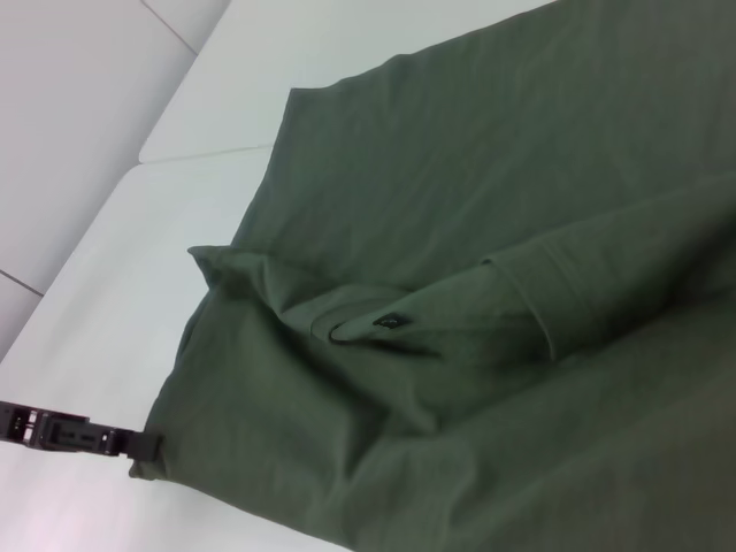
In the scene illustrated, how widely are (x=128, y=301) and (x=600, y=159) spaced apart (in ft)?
1.586

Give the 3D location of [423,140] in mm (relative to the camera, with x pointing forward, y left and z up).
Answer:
(530, -37, 105)

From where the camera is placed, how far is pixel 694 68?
1.325ft

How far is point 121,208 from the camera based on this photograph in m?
0.841

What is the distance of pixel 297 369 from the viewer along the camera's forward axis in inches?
18.69

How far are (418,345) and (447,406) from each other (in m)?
0.040

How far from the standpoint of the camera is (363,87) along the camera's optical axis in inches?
24.67

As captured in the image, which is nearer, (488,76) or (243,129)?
(488,76)

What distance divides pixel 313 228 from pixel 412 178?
9.4 cm

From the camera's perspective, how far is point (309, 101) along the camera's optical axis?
678 millimetres

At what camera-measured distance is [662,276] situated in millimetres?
301

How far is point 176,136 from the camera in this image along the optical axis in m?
0.854

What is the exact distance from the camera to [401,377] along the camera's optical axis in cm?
41.5

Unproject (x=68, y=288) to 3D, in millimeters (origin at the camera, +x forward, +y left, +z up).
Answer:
(808, 353, -11)

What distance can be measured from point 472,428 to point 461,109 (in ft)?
0.845

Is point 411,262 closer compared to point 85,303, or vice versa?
point 411,262

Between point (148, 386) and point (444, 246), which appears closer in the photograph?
point (444, 246)

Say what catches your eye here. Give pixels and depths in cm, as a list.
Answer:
- small dark label [389,322]: 35.5 cm
